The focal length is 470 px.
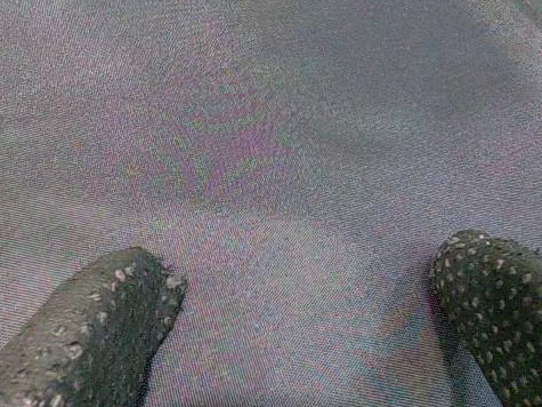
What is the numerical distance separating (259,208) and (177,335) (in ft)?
0.117

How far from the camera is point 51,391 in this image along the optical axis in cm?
5.7

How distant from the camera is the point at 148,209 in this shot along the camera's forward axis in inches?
4.59

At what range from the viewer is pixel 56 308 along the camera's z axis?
6.9cm

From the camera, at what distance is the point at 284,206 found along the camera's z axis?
113mm

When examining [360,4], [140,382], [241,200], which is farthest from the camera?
[360,4]

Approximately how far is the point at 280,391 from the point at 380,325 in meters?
0.026

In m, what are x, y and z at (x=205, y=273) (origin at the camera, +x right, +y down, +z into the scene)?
(-0.015, 0.016, 0.104)

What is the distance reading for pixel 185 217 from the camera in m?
0.114

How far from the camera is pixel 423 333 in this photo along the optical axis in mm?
99

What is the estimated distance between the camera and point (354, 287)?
0.340 ft

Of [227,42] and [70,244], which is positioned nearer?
[70,244]

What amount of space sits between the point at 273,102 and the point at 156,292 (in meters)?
0.060

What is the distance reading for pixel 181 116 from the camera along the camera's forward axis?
12.4 centimetres

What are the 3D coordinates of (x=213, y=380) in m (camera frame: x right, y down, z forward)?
(-0.012, 0.036, 0.094)

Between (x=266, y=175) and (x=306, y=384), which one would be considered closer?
(x=306, y=384)

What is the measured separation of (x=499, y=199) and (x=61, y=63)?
0.399 ft

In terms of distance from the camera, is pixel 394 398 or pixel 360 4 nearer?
pixel 394 398

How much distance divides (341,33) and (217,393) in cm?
10.1

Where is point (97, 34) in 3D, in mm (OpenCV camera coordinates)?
(-48, -47, 132)

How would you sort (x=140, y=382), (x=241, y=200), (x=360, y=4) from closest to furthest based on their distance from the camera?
(x=140, y=382) → (x=241, y=200) → (x=360, y=4)

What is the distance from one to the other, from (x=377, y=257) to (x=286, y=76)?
0.183 feet

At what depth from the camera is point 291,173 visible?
0.118m
